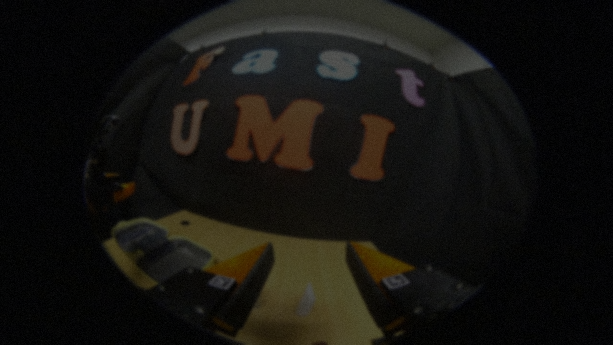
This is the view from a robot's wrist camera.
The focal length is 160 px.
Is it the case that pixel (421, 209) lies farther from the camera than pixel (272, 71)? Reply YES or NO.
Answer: YES
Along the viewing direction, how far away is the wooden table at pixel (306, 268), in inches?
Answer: 18.4 inches
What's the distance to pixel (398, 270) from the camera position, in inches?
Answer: 3.0 inches
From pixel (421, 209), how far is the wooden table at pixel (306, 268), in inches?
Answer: 25.0 inches
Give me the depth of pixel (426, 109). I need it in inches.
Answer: 21.6 inches
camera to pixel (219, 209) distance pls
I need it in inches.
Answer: 25.4 inches
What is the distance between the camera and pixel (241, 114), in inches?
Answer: 20.9 inches
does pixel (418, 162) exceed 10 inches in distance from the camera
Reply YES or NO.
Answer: YES
